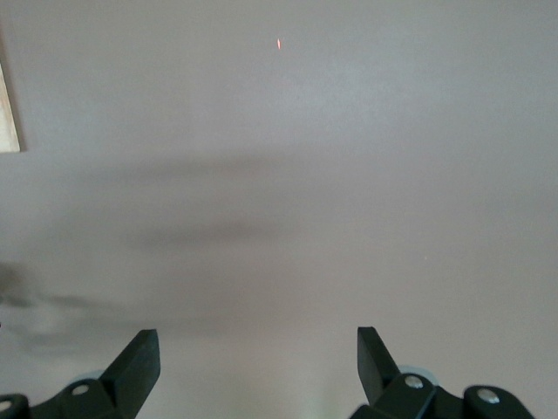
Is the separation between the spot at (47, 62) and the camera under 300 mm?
No
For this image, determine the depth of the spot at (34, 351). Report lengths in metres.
0.615 m
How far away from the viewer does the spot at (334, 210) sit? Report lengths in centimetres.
54.7 cm
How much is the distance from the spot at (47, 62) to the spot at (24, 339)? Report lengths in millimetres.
483 mm
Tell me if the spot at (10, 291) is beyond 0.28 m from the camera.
Yes
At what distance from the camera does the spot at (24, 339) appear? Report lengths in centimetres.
60.9 cm
